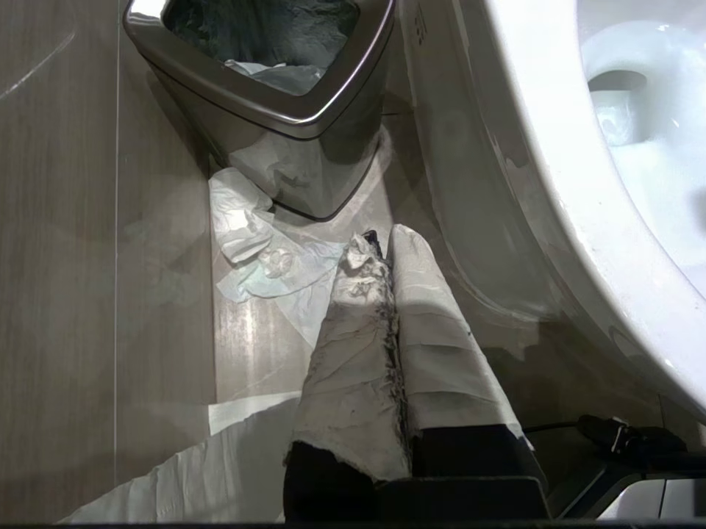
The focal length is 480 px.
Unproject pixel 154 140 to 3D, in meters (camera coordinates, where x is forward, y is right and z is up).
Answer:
(0.540, -0.224, 0.140)

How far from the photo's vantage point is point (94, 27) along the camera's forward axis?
42.9 centimetres

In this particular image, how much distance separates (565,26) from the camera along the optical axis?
0.317 meters

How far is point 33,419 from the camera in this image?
0.304m

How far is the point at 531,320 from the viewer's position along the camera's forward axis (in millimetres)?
694

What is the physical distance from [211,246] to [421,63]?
0.392m

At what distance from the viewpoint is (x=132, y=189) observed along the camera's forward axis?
1.563 feet

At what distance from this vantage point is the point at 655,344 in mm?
274

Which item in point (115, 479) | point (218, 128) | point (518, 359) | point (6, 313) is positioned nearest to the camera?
point (6, 313)

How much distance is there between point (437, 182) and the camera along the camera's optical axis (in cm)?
71.6

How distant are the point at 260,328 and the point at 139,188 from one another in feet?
0.899

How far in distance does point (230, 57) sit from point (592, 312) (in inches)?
19.51

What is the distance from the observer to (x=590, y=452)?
50.8cm

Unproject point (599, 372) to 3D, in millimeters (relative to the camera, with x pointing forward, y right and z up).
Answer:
(663, 334, -146)

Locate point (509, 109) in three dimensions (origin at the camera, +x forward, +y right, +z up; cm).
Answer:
(31.7, 10.1, 10.0)

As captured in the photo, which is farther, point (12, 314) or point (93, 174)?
point (93, 174)

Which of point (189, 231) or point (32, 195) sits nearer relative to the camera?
point (32, 195)

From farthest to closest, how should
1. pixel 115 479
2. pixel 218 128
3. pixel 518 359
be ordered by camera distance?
pixel 518 359, pixel 218 128, pixel 115 479

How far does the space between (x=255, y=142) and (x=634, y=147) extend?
15.29 inches

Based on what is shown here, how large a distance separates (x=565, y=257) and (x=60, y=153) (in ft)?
1.207

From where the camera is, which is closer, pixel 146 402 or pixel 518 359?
pixel 146 402

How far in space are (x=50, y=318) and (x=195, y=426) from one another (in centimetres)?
29.5

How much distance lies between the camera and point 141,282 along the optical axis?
1.562ft
